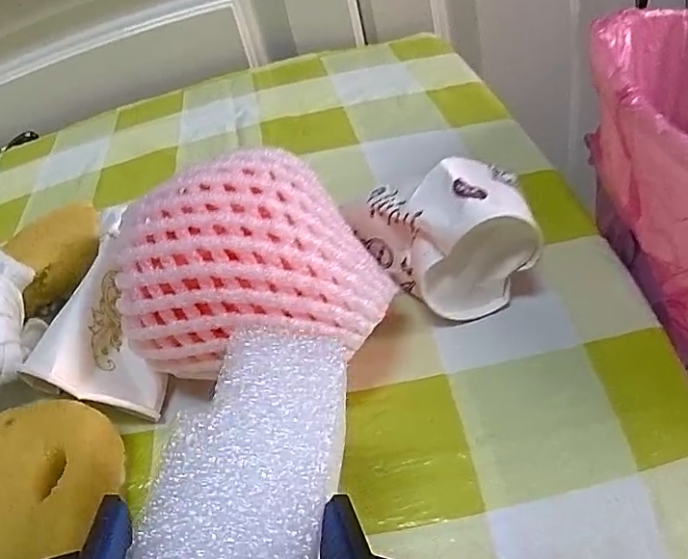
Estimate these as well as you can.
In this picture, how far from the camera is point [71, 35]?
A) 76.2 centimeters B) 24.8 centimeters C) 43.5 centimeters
C
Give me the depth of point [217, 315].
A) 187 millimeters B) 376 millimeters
A
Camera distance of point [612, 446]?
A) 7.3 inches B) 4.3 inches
A
